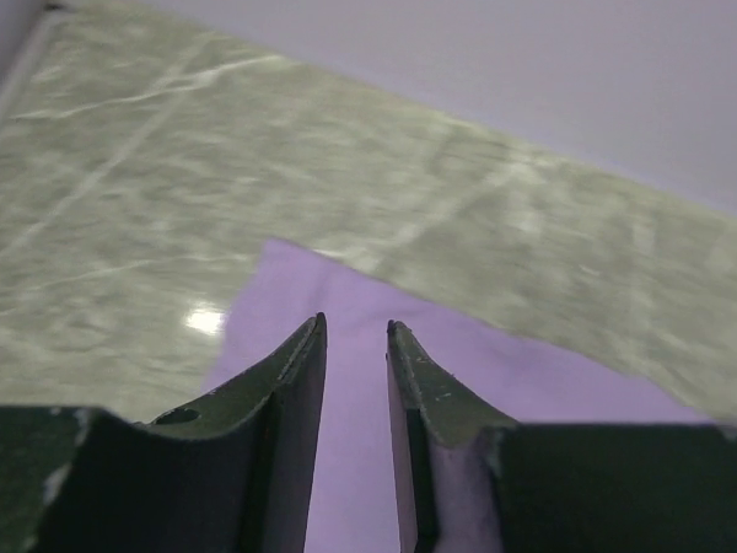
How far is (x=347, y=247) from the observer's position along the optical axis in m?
0.393

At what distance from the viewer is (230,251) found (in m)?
0.386

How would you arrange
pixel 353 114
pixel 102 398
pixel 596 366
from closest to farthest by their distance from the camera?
pixel 102 398
pixel 596 366
pixel 353 114

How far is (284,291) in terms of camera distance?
382 mm

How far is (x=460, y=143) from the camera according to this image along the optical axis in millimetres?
418

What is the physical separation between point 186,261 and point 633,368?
371 millimetres

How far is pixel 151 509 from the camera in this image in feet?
0.144

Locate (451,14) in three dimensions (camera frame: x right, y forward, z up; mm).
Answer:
(67, 386, 213)

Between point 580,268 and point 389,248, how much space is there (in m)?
0.162

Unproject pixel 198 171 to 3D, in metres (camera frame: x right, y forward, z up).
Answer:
(-0.141, 0.399, 0.087)

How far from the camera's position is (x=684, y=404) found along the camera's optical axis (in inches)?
15.07

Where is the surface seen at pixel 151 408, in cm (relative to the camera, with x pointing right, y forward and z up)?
(-16.1, 35.8, -9.8)

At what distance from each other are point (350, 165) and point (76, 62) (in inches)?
9.98

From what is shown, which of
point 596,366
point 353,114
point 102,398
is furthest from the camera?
point 353,114

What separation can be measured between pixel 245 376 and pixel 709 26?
1.388ft

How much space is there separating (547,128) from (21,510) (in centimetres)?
44.1

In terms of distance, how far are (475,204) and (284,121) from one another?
0.179m

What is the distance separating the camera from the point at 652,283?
403 millimetres

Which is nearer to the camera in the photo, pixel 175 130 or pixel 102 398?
pixel 102 398

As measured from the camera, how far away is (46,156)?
15.50 inches

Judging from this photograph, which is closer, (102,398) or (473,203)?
(102,398)

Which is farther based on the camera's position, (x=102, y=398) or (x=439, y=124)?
(x=439, y=124)

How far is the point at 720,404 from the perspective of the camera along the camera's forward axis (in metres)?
0.384
